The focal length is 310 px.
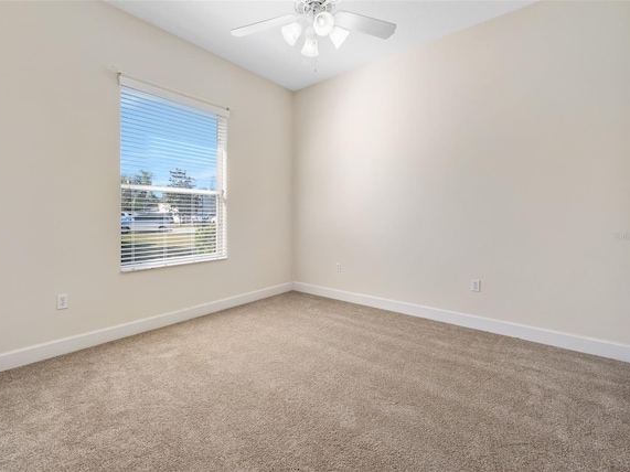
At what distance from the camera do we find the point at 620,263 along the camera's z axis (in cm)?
247

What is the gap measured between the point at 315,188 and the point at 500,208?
2252mm

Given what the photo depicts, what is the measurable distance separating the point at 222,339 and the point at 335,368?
1114 millimetres

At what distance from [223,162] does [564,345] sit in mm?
3764

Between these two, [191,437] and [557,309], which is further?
[557,309]

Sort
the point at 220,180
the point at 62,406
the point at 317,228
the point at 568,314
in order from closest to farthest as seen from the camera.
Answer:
the point at 62,406 < the point at 568,314 < the point at 220,180 < the point at 317,228

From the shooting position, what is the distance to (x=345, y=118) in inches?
156

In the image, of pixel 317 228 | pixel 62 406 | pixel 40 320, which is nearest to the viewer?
pixel 62 406

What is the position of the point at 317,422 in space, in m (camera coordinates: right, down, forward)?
(0.01, 1.00, 1.65)

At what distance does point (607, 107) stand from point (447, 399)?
2.53 m

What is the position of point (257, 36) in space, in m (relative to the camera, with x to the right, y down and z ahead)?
(-0.59, -2.02, 3.08)

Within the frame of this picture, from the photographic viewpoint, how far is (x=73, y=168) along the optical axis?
239cm

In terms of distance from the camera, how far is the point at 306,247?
14.7 feet

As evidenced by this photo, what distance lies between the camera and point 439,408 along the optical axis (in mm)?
1806

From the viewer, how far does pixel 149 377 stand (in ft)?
6.78

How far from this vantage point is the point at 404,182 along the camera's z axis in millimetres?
3536

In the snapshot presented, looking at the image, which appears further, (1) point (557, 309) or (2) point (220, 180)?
(2) point (220, 180)

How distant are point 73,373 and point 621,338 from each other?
4.09 metres

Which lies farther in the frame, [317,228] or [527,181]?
[317,228]

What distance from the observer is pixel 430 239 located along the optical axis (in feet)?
11.1

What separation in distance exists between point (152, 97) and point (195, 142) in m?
0.58

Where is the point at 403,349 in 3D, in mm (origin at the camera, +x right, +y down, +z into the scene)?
(738, 954, 2630)

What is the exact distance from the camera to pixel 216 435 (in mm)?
1538
